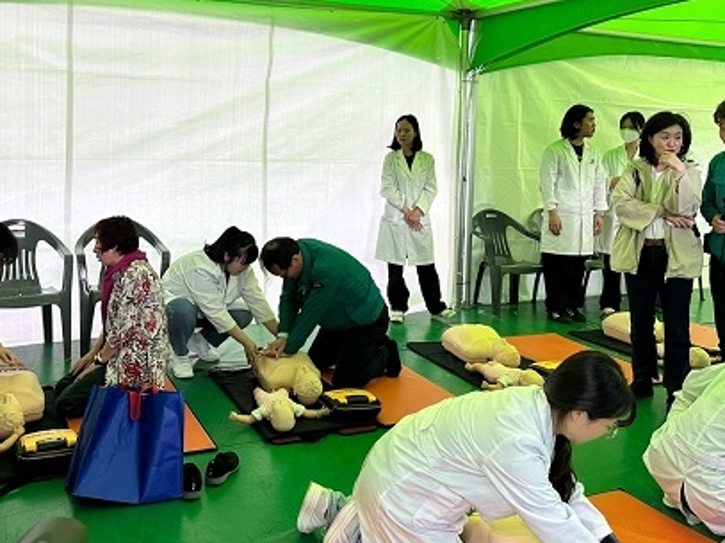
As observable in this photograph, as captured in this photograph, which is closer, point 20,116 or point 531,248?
point 20,116

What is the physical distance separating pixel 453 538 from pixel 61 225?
11.4ft

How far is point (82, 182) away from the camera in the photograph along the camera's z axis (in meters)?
4.62

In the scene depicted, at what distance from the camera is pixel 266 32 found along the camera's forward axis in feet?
16.7

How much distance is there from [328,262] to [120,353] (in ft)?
4.78

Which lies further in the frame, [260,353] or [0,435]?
[260,353]

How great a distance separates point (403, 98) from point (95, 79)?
7.50ft

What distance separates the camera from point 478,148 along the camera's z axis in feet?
19.9

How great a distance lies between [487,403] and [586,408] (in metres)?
0.26

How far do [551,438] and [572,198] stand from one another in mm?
4008

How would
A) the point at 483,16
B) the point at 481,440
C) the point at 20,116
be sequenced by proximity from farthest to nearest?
the point at 483,16 → the point at 20,116 → the point at 481,440

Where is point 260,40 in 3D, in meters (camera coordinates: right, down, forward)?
(-0.71, -1.61, 5.07)

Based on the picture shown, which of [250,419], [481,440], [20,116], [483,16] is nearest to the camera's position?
[481,440]

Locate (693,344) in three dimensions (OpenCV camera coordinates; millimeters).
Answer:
(2188, 481, 5117)

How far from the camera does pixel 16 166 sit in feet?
14.5

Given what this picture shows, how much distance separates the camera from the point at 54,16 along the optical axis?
4.41 m

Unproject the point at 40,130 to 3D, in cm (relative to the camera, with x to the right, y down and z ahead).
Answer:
(-200, -87, 445)

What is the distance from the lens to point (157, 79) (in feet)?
15.6

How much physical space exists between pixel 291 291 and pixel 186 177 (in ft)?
4.75

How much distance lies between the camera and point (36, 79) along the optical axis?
14.4 ft

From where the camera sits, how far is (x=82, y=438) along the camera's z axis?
8.64ft

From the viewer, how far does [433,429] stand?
2.05 m
